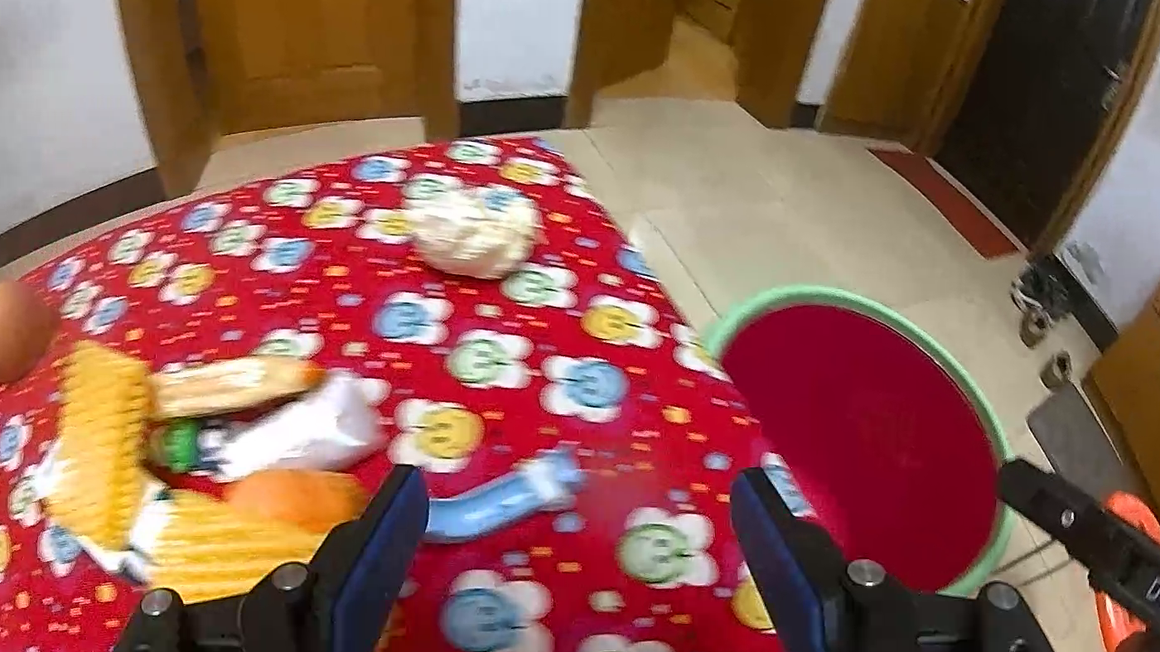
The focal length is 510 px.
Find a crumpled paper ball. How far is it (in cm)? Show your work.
Position in the image: (471, 235)
Edge pixels: (408, 221), (534, 242)
Span in the image = √((534 - 408)² + (242 - 221)²) = 128 px
True span ≈ 7.0 cm
Distance = focal length × true span / span in the image = 510 × 7.0 / 128 = 27.9 cm
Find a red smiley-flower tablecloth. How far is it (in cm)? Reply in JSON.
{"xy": [509, 629], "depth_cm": 16.6}
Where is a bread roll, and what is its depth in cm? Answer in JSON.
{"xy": [235, 380], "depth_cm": 17.9}
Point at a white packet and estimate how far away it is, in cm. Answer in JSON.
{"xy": [302, 434], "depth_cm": 17.7}
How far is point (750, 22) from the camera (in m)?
1.837
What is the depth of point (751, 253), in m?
1.266
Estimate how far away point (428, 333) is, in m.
0.253
